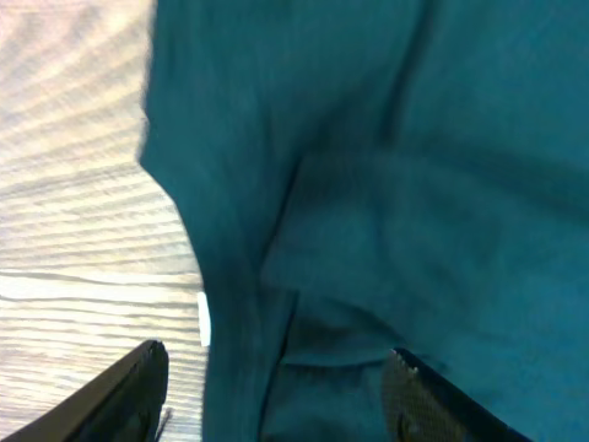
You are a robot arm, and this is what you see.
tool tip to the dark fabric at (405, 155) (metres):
0.102
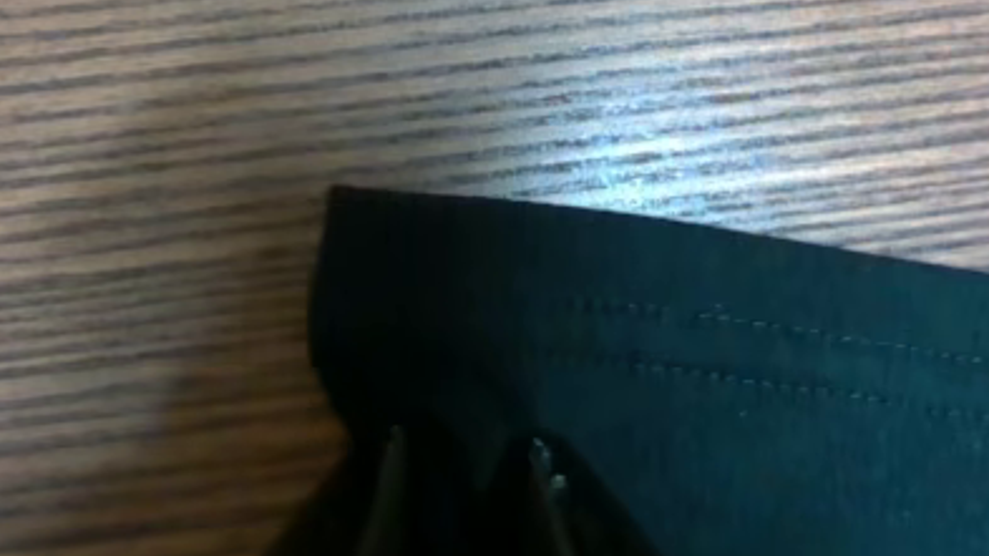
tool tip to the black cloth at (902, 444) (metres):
0.054
